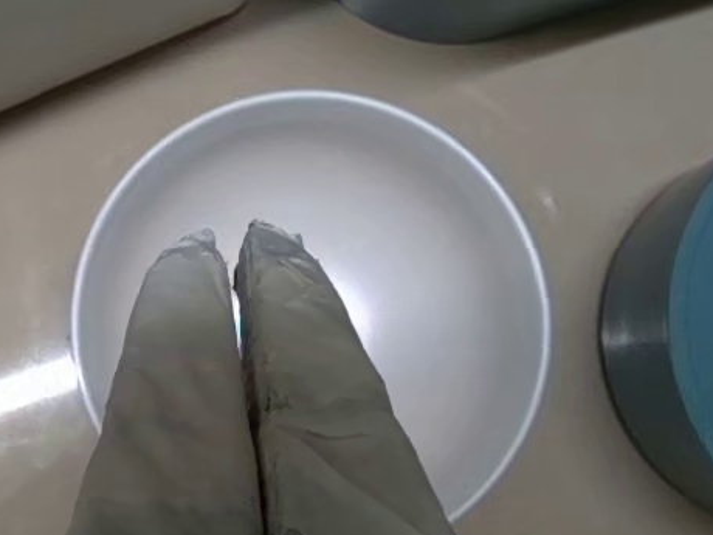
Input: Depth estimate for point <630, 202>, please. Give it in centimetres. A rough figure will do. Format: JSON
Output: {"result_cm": 34}
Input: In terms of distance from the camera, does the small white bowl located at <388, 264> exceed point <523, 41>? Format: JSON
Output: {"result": false}
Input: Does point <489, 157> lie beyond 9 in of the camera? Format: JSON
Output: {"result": true}
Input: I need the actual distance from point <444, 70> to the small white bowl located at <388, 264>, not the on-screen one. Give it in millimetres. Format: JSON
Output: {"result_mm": 75}
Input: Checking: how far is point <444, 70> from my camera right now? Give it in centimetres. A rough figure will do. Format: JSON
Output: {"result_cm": 33}
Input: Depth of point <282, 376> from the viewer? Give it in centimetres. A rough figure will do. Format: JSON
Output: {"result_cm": 11}
